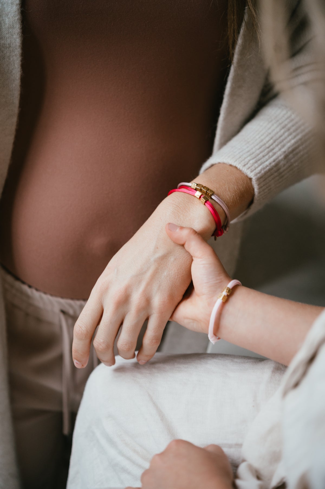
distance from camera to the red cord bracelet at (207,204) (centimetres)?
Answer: Around 39 cm.
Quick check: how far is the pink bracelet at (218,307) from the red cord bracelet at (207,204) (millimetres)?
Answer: Around 105 mm.
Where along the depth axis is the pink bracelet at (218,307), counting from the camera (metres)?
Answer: Around 0.33 m.
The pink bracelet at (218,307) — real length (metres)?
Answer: Around 0.05 m.
